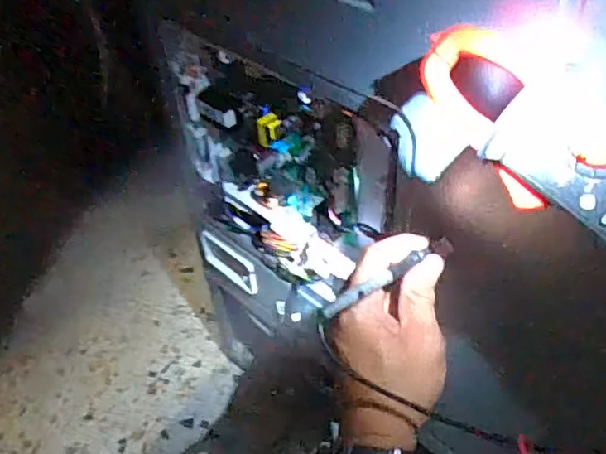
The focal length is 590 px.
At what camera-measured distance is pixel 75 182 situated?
3.834 feet

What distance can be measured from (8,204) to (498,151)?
1.02 meters

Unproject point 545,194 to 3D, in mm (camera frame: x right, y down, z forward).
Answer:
(116, -16, 283)

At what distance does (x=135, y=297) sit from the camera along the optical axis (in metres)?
1.11

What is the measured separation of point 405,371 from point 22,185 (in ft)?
3.11

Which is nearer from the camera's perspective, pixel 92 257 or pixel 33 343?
pixel 33 343

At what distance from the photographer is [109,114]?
1188mm

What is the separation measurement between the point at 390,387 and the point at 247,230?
343mm

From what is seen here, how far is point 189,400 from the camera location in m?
0.93

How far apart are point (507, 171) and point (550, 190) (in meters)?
0.02

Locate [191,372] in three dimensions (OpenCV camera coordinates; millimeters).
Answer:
(-182, 238, 974)

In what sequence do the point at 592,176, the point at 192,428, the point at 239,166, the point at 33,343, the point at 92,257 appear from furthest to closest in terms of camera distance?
the point at 92,257, the point at 33,343, the point at 192,428, the point at 239,166, the point at 592,176

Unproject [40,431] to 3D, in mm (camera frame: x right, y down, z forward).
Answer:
(-397, 309, 901)

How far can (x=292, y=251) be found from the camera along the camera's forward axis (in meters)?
0.61

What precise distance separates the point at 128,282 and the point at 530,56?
3.173 ft

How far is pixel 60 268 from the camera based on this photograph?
3.751 feet

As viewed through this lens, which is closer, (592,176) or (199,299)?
(592,176)

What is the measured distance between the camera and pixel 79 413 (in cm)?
92.4

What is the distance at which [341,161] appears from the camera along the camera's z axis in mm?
521

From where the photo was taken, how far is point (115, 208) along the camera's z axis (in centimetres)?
119.6

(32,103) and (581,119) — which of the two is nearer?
(581,119)

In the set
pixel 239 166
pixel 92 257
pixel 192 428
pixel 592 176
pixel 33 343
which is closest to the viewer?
pixel 592 176

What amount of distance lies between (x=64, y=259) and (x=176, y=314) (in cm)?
26.5
